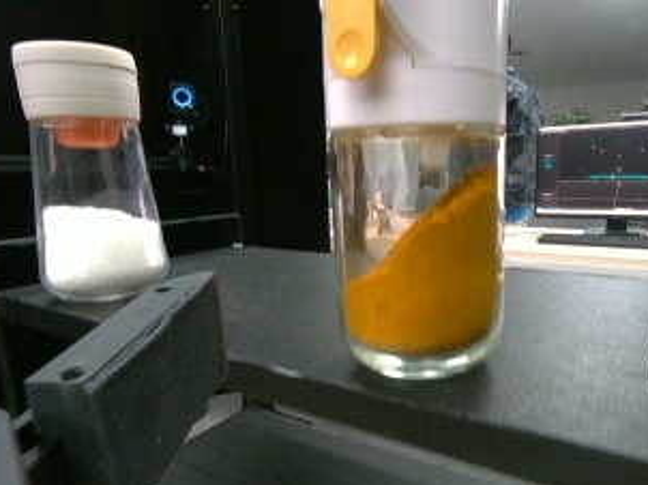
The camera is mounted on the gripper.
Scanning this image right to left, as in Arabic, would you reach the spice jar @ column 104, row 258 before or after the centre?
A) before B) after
B
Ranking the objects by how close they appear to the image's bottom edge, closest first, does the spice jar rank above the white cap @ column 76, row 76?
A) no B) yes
B
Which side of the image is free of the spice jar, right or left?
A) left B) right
B
